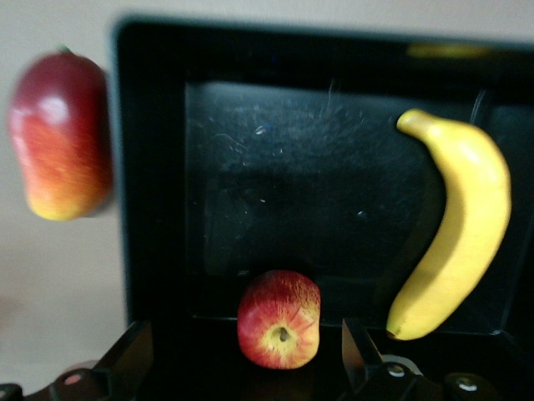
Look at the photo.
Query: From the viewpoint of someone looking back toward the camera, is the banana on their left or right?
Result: Left
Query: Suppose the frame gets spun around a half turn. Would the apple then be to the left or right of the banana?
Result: Right
